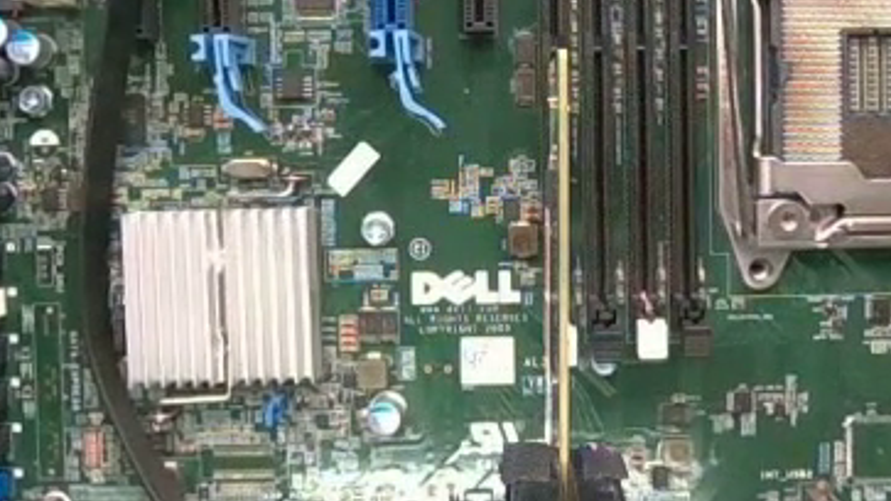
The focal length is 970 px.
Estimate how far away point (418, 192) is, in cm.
23.6
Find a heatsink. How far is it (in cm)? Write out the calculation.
Pixel: (219, 278)
Endpoints: (125, 304), (314, 298)
Size in the image = √((314 − 125)² + (304 − 298)²) = 189 px
Actual size ≈ 4.5 cm
Distance = focal length × actual size / size in the image = 970 × 4.5 / 189 = 23.1 cm
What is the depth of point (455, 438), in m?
0.24
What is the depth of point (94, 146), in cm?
22.8
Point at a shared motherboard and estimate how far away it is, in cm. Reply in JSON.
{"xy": [683, 13], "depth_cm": 23.4}
